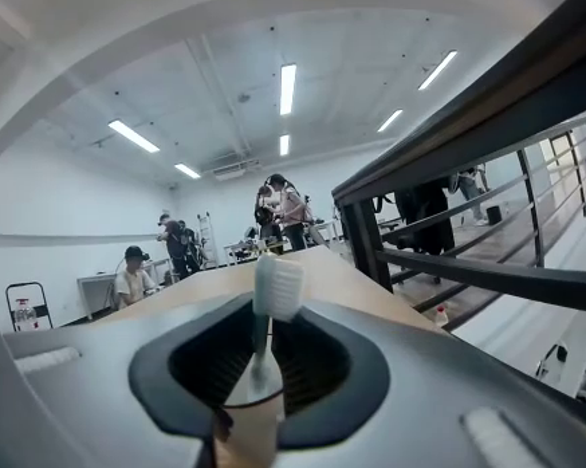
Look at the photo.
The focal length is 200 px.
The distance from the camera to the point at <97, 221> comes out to 2.70 metres.
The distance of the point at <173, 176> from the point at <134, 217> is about 1.55 metres.
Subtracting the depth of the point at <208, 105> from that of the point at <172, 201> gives 2.17 metres.
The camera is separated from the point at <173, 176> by 4.62 metres.
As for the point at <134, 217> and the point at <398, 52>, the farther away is the point at <134, 217>.
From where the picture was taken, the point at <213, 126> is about 3.46 metres away.
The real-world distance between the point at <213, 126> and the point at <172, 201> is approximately 2.68 metres.
